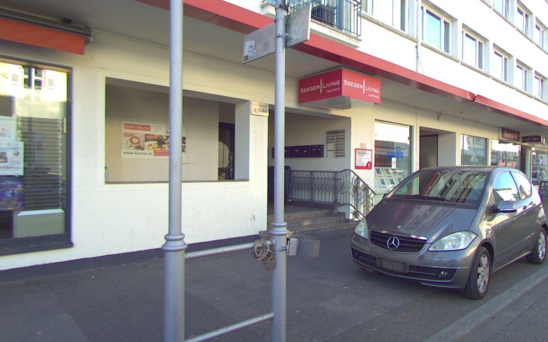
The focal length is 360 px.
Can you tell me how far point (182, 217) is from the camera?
20.3 ft

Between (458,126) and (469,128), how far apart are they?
958 mm

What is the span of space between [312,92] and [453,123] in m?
7.52

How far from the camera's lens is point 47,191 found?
5.17 metres

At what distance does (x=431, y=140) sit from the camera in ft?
54.5

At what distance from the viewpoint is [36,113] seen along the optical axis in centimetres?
513

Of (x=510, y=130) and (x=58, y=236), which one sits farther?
(x=510, y=130)

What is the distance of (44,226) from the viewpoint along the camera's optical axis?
201 inches

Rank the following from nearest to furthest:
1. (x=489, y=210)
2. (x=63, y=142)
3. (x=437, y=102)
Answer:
(x=489, y=210), (x=63, y=142), (x=437, y=102)

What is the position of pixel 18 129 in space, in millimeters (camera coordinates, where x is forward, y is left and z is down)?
(4995, 3333, -529)

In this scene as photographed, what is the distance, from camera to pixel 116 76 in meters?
5.52

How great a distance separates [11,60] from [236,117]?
11.9 ft

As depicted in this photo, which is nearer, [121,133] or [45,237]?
[45,237]

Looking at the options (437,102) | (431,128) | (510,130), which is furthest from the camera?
(510,130)

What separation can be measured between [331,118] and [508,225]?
551 cm

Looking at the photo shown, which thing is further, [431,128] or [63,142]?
[431,128]

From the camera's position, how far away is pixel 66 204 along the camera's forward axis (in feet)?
17.3

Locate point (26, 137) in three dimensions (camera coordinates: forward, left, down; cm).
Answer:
(506, 328, -43)

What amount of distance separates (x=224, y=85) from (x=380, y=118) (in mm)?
4967

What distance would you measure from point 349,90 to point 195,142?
377 cm

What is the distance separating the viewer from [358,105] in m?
9.07

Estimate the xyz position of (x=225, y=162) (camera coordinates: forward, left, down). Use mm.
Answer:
(9081, 1182, -195)

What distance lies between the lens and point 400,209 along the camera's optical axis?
4836 millimetres
